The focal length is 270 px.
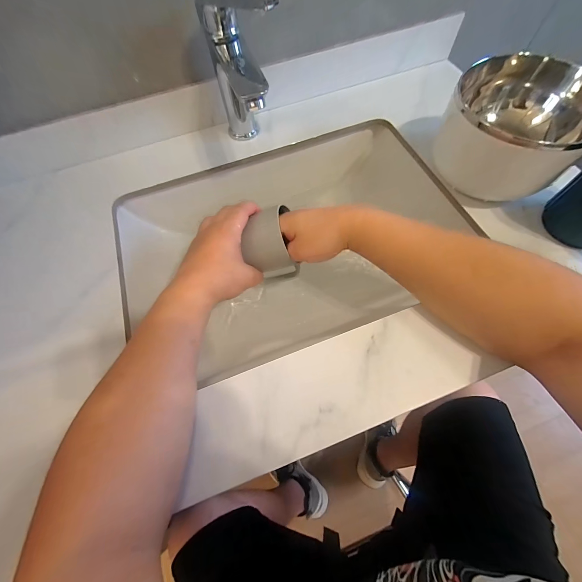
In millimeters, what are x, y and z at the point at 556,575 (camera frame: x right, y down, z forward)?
(374, 400, 387)

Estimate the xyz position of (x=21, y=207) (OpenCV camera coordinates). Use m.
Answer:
(-0.396, -0.122, 0.393)

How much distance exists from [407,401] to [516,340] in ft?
0.350

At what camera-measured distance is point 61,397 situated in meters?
0.273

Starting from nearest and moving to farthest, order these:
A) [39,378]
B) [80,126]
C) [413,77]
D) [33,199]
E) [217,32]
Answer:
[39,378]
[217,32]
[80,126]
[33,199]
[413,77]

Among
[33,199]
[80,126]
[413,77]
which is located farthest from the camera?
[413,77]

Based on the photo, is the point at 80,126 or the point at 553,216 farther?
the point at 80,126

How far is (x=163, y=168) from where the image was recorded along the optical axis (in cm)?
41.7

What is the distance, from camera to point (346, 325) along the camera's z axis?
0.355 m

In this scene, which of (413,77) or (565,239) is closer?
(565,239)

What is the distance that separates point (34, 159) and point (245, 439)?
511mm

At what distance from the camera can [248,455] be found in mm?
249

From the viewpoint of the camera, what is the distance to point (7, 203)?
39.4cm

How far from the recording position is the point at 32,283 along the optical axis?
321 millimetres

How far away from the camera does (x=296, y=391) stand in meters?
0.269

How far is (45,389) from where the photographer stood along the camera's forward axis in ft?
0.894

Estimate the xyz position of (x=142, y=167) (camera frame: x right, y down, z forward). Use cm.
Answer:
(-23.5, -19.5, 42.6)

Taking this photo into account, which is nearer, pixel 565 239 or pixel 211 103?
pixel 565 239

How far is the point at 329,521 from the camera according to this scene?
2.740ft

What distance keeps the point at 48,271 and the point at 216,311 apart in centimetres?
21.4

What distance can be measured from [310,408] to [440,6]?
2.562 m

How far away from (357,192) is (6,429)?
57.6cm

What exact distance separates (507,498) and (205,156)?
0.722m
